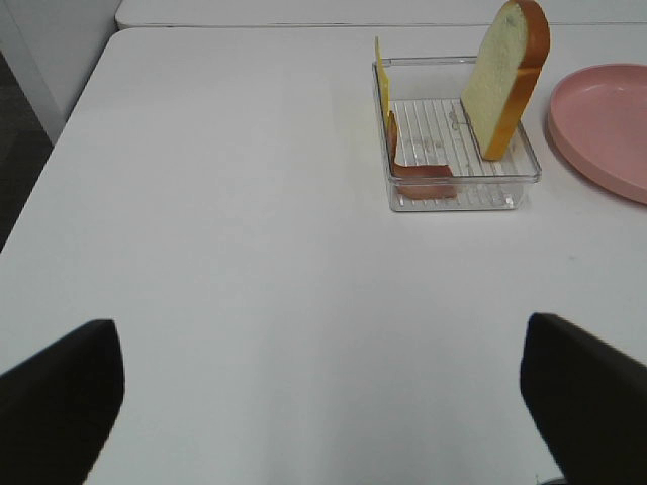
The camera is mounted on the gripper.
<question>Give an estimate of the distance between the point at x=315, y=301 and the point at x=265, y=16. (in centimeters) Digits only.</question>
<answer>46.3</answer>
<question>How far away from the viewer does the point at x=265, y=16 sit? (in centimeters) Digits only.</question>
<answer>69.9</answer>
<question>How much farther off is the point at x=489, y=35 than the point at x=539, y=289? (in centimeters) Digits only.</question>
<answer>8.9</answer>
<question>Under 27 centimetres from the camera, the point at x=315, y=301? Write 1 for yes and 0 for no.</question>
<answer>0</answer>
